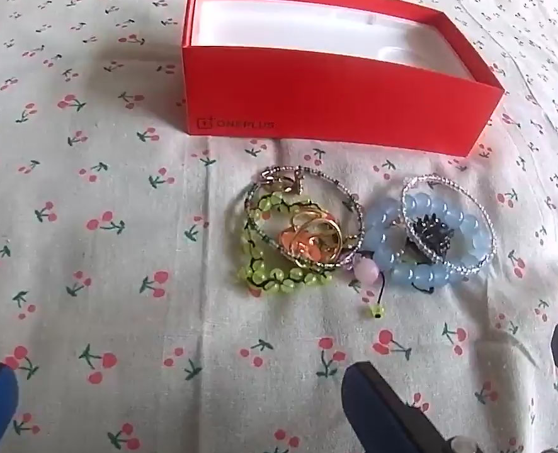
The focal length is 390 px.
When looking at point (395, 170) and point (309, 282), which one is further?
point (395, 170)

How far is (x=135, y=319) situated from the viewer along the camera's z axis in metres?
0.144

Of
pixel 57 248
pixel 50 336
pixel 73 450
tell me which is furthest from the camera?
pixel 57 248

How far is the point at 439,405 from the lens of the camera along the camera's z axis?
143mm

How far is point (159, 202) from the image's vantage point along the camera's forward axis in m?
0.176

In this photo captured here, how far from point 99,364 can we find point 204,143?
123 millimetres

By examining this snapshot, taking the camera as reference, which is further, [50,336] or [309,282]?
[309,282]

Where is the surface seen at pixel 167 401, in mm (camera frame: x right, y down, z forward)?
(-39, 64, 127)

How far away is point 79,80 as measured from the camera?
0.207 metres

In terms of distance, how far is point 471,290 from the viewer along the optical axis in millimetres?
180

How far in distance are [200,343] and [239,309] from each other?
21 mm

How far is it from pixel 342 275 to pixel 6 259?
0.516ft

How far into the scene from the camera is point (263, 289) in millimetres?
162

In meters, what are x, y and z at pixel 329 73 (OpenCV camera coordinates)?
(0.027, -0.073, 0.177)

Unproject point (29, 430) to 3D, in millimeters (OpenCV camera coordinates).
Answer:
(-91, 79, 110)

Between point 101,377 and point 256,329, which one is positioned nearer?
point 101,377

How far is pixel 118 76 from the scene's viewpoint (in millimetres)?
214

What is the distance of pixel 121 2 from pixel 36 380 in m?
0.286

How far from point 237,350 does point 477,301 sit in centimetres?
12.3

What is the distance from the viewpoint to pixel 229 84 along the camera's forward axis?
0.584 feet

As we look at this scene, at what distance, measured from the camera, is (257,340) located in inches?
5.85

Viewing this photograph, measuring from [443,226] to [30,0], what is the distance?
376 mm

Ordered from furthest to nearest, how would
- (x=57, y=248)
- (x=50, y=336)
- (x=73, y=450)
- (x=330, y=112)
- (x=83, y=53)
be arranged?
(x=83, y=53) > (x=330, y=112) > (x=57, y=248) > (x=50, y=336) > (x=73, y=450)
